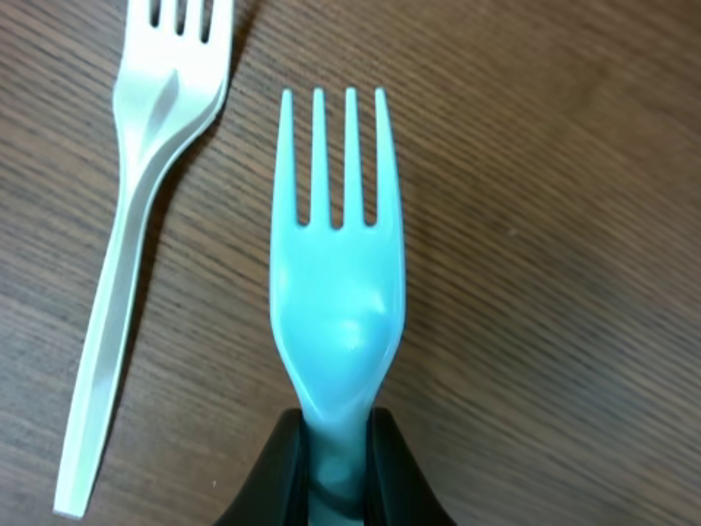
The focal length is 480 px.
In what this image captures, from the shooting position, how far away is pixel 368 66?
0.405ft

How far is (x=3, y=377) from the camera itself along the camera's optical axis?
5.16 inches

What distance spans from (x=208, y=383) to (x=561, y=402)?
0.339ft

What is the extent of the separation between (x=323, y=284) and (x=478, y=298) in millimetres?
64

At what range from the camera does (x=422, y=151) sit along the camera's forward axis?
0.127 metres

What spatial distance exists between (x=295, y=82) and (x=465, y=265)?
0.067 meters

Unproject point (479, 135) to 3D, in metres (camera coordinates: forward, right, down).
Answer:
(0.127, 0.035, -0.034)

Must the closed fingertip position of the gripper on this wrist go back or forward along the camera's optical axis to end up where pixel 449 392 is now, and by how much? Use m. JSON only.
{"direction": "forward", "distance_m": 0.043}

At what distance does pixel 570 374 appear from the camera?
0.139 metres

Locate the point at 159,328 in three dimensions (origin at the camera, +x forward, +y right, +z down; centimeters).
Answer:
(13.1, -5.3, 1.8)

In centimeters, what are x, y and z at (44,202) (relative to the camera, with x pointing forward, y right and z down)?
(12.4, -8.2, -1.6)

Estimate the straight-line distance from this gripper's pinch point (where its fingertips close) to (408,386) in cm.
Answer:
4.6

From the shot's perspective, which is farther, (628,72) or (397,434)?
(628,72)

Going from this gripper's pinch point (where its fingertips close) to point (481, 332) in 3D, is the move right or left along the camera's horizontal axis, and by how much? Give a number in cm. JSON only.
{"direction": "right", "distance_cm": 4.0}

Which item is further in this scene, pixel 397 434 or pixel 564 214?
pixel 564 214

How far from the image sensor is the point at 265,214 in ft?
0.420

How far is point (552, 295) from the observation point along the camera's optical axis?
0.135 m

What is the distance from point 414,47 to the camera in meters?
0.123

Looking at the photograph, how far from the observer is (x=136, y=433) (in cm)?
13.5

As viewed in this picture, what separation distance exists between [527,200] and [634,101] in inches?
1.52

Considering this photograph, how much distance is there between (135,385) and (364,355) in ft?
0.265

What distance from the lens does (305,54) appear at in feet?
0.401

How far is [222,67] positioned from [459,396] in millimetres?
111

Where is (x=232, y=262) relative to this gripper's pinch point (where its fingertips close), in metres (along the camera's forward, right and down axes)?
(0.034, -0.029, -0.034)

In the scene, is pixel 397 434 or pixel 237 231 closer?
pixel 397 434
